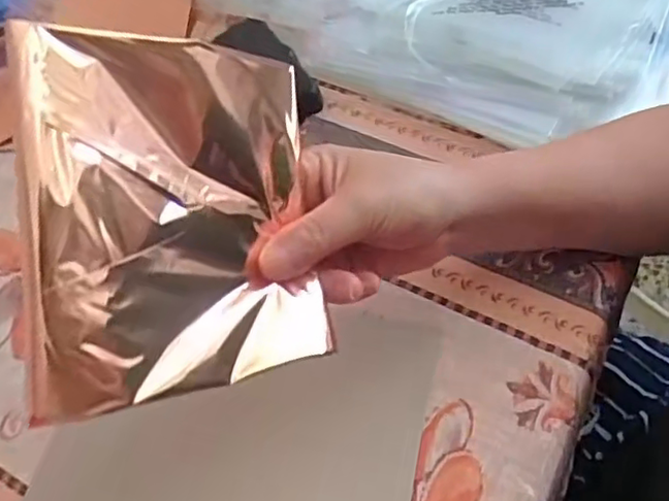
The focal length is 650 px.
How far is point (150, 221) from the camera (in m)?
0.252
